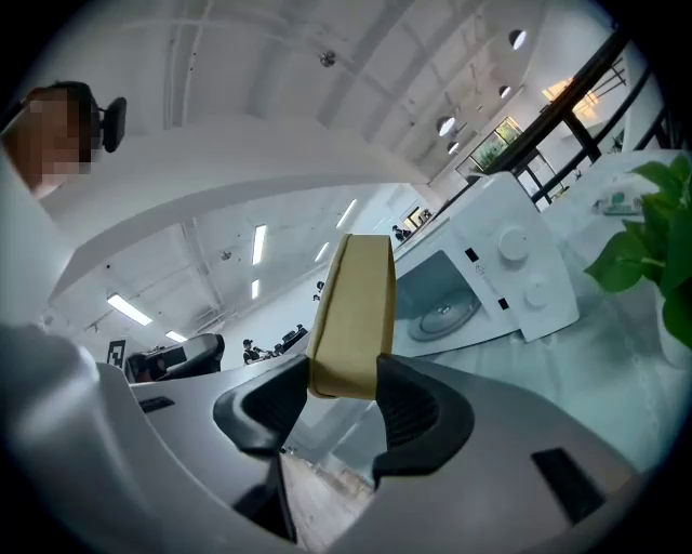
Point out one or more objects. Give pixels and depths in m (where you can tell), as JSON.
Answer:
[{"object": "container", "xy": [353, 304], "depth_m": 0.114}, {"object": "microwave", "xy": [508, 269]}]

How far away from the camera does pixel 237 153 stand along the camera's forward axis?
115.3 centimetres

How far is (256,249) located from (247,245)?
4.062ft

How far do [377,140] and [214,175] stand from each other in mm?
4540

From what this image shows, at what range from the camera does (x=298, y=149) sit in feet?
5.552

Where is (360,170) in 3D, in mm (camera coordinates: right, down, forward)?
(245, -1616, 2301)

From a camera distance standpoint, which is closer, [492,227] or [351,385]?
[351,385]

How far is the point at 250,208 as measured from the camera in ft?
10.180

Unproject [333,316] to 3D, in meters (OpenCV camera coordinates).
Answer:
(-0.008, 0.030, 0.111)

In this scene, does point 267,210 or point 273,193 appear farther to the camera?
point 267,210

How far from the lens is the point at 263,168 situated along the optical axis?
4.040ft

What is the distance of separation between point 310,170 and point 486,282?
1882 mm

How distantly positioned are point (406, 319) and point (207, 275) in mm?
4341

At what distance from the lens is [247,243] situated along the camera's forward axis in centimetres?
387.9

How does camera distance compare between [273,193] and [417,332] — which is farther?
[273,193]

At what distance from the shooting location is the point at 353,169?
215.9 centimetres

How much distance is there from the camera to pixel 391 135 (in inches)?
152.57

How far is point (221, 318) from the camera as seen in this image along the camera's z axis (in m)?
4.753
